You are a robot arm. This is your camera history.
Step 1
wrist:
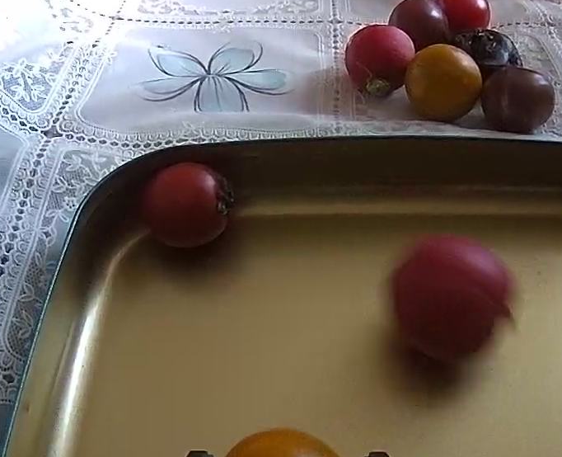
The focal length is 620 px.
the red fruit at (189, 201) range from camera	9.2 inches
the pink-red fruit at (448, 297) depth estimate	7.3 inches
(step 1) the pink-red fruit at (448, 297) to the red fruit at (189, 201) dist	4.1 inches
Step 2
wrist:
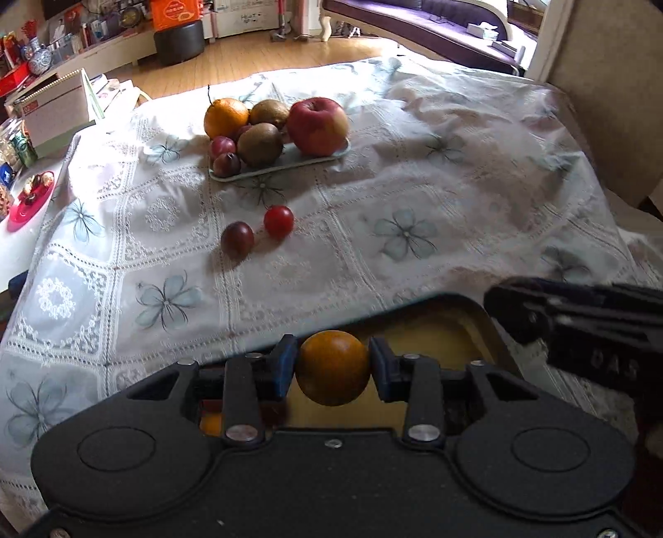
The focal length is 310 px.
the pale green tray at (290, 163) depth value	15.1 inches
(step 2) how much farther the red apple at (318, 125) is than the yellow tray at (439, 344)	3.0 inches
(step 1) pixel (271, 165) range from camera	9.7 inches
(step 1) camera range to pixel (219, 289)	9.2 inches
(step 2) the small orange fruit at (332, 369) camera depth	4.8 inches
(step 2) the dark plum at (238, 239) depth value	12.4 inches
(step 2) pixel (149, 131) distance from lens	16.8 inches
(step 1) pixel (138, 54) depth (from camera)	13.4 inches
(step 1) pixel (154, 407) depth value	8.0 inches
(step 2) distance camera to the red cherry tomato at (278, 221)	13.0 inches
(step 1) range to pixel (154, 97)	12.2 inches
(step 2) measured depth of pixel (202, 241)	13.4 inches
